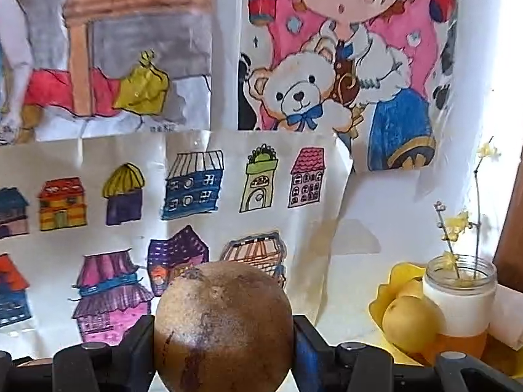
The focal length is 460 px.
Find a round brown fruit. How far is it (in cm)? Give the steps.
Location: (222, 337)
Edge pixels: (153, 340), (293, 336)
Span in the image = √((293 − 153)² + (340 − 336)²) = 140 px
Real span ≈ 3.7 cm
Depth = focal length × real span / span in the image = 460 × 3.7 / 140 = 12.2 cm
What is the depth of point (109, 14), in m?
0.320
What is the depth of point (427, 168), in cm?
50.1
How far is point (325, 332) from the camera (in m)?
0.554
